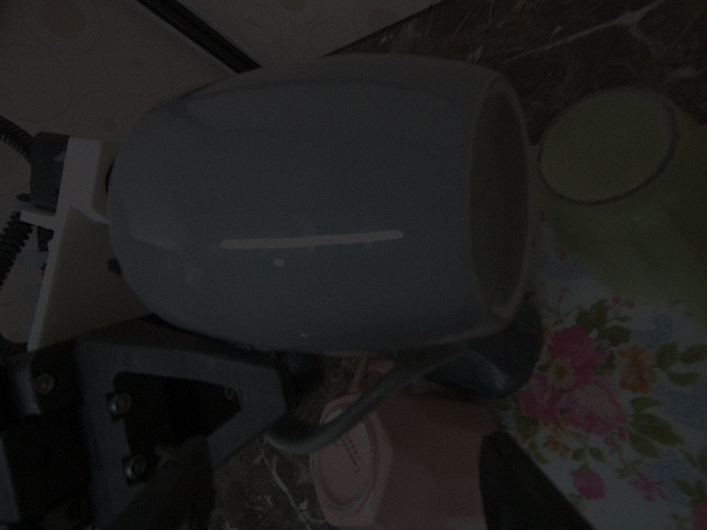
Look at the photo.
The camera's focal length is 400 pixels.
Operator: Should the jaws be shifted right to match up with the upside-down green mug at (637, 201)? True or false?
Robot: True.
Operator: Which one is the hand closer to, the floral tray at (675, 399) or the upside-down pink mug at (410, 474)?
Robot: The closer one is the upside-down pink mug.
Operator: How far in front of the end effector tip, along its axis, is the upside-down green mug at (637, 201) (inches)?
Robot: 3.5 in along the approach axis.
